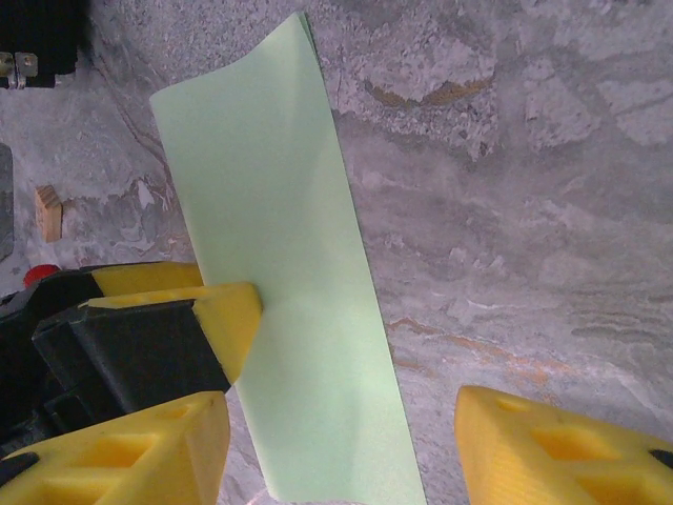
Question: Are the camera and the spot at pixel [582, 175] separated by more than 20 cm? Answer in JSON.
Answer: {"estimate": false}

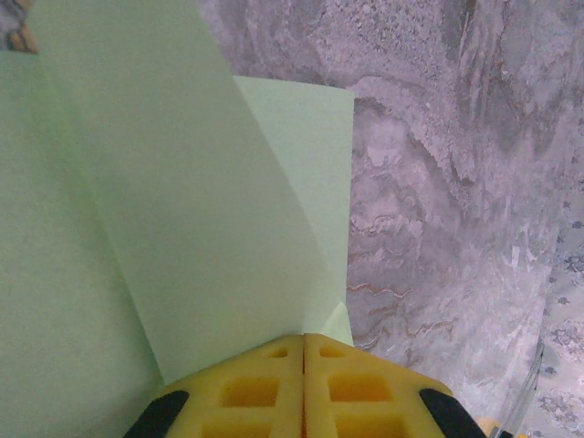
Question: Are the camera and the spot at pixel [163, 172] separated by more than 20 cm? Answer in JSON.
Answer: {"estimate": false}

